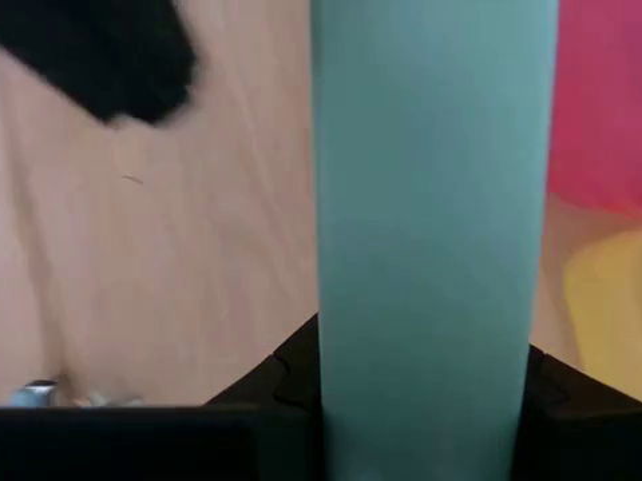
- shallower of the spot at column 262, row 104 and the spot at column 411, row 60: the spot at column 411, row 60
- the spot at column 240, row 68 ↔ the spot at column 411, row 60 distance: 18.7 centimeters
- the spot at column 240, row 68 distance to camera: 21.6 centimeters
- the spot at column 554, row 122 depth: 19.3 centimeters
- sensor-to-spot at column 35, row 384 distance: 20.1 centimeters
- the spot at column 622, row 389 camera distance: 18.2 centimeters
